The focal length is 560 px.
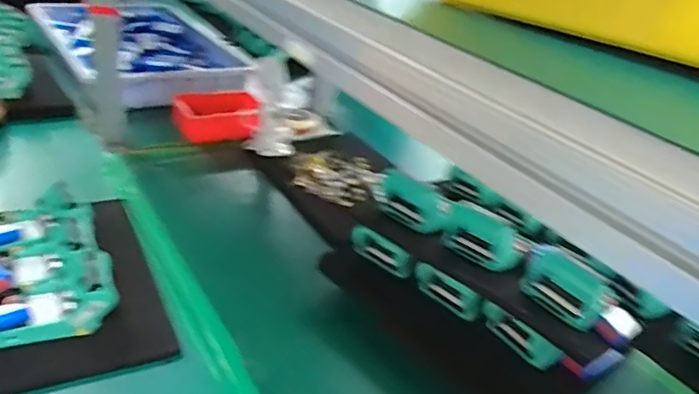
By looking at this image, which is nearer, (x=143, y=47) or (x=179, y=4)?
(x=143, y=47)

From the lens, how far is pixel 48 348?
0.583m

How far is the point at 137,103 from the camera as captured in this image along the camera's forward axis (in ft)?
3.635

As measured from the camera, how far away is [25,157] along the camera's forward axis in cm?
98.9

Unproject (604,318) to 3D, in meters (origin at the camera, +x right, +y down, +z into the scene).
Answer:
(0.293, 0.141, 0.658)

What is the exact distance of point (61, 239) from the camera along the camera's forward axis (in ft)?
2.248

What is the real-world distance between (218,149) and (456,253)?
53.4 centimetres

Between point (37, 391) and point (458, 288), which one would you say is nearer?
point (37, 391)

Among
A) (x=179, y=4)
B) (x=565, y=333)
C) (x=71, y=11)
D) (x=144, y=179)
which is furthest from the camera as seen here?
(x=179, y=4)

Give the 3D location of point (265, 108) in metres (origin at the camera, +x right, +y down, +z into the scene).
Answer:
(-0.154, -0.159, 1.006)

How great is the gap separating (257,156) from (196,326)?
0.472m

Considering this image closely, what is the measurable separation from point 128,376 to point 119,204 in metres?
0.363

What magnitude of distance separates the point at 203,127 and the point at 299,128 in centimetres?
19.7

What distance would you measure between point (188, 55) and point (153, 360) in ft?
3.175

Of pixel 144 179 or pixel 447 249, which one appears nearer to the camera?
pixel 447 249

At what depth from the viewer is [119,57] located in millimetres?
1214

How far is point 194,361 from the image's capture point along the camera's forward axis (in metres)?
0.617

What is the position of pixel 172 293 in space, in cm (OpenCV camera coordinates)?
(-22.6, 12.3, 69.9)

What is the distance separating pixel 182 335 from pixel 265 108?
0.490 metres

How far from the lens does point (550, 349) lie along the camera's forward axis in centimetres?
67.7

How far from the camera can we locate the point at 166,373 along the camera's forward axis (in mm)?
601

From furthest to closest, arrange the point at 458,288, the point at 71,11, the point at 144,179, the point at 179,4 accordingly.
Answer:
the point at 179,4, the point at 71,11, the point at 144,179, the point at 458,288

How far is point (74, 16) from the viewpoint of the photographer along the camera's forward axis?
134.3 cm
